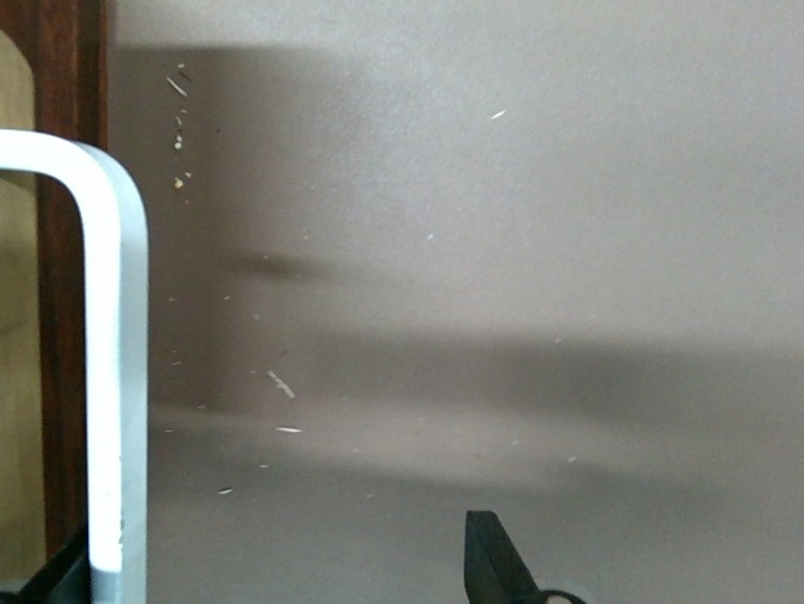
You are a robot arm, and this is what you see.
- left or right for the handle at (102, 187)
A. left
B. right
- A
